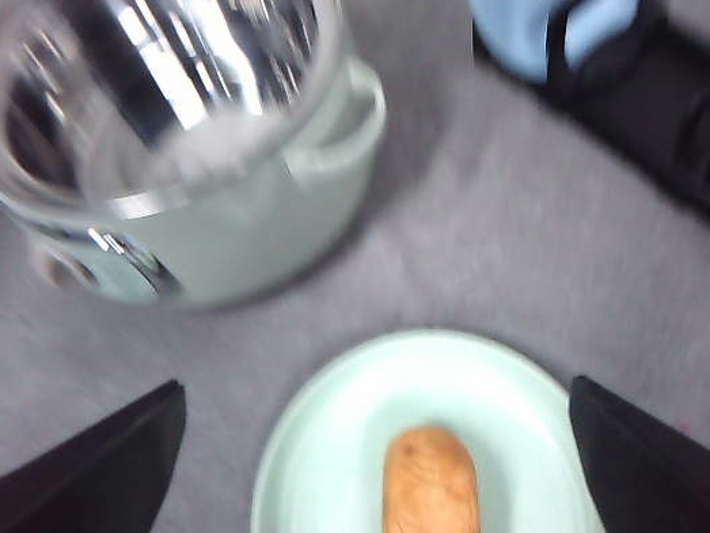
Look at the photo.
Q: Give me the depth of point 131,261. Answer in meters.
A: 0.350 m
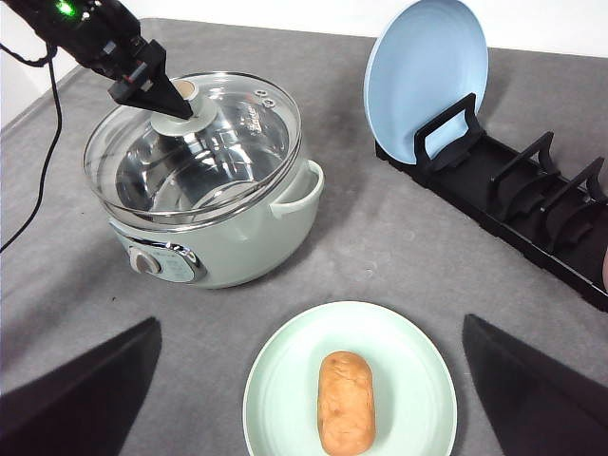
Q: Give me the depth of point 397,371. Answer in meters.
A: 0.427 m
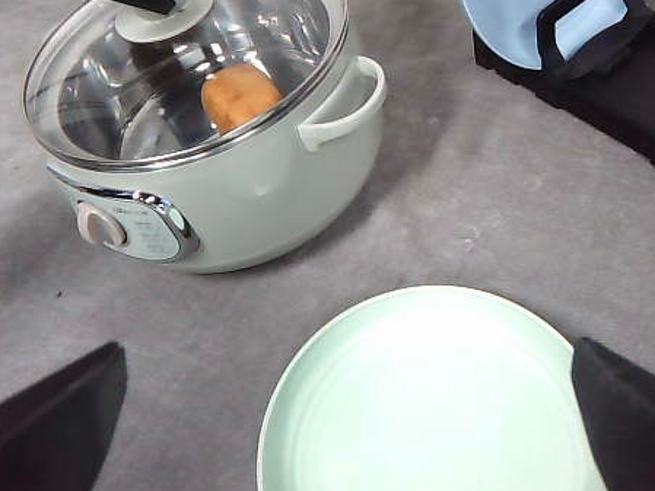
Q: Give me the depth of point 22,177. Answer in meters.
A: 0.638 m
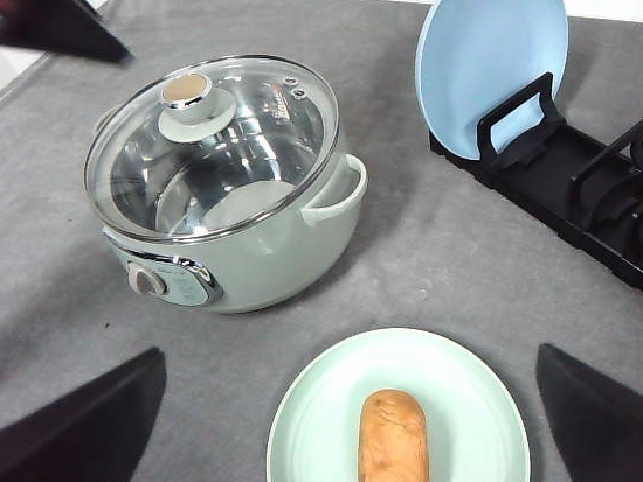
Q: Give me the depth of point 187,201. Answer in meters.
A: 0.578 m
